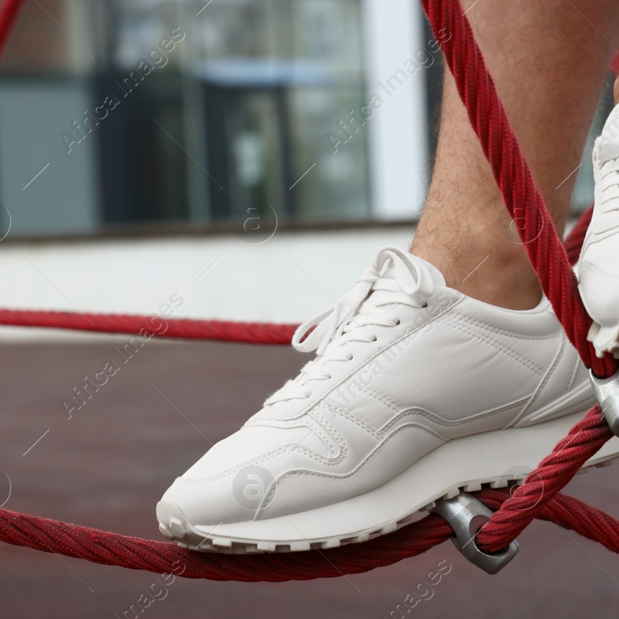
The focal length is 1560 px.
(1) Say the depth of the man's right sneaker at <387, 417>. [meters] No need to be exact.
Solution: 0.89 m.
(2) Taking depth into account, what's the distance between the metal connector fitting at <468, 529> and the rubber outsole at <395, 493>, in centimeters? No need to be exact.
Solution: 5 cm.
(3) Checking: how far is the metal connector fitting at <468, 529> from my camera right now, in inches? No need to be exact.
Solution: 34 in.
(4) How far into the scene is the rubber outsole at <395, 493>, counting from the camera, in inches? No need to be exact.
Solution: 35 in.
